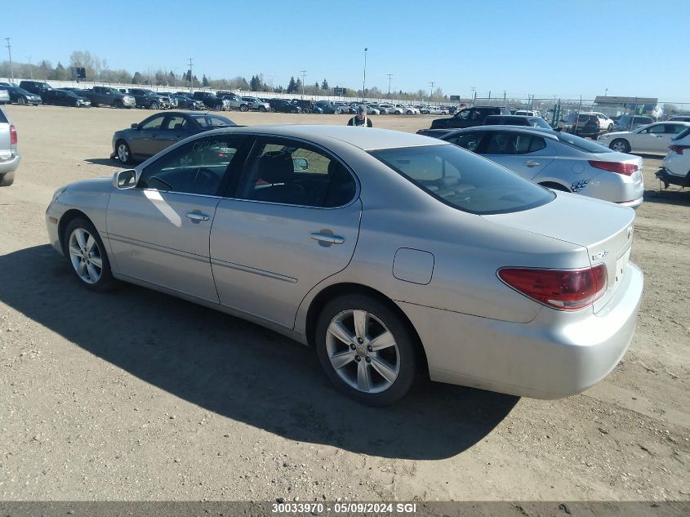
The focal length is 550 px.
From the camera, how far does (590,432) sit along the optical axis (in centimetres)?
327

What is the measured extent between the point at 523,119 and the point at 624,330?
59.9 ft

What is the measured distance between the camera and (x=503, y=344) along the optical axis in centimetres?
287

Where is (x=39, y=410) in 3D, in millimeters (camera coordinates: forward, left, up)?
(3334, 1860, -925)

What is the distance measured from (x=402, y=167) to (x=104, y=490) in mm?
2498

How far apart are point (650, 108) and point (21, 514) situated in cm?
6271

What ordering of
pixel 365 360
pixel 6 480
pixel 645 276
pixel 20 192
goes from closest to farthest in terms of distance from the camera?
1. pixel 6 480
2. pixel 365 360
3. pixel 645 276
4. pixel 20 192

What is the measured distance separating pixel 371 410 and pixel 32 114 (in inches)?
1518

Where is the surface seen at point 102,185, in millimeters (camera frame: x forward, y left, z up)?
(5027, 2227, 667)

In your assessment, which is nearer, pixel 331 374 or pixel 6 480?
pixel 6 480

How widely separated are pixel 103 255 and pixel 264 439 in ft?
9.04

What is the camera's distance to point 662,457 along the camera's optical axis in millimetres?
3031

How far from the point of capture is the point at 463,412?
3.47 m

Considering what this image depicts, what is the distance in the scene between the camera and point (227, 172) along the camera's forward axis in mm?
4156

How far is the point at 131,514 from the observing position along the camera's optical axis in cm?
256

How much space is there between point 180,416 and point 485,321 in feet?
6.26

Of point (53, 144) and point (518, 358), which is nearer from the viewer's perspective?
point (518, 358)

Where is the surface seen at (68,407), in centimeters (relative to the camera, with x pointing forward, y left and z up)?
(338, 171, -92)

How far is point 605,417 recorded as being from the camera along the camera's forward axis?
3.41 meters

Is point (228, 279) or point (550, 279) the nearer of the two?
point (550, 279)

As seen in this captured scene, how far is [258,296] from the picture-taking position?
3859mm

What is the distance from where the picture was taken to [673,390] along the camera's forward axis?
3.72 metres

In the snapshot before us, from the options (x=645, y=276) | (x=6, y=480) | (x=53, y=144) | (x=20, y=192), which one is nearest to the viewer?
(x=6, y=480)
